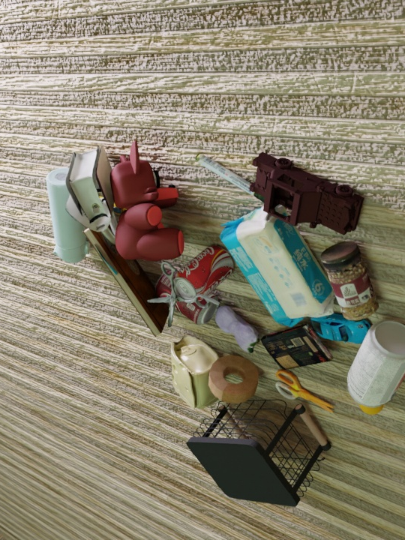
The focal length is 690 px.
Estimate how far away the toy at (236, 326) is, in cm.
126.9
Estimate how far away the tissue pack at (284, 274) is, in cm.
108.7
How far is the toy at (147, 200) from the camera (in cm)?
117.4
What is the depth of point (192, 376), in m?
1.361
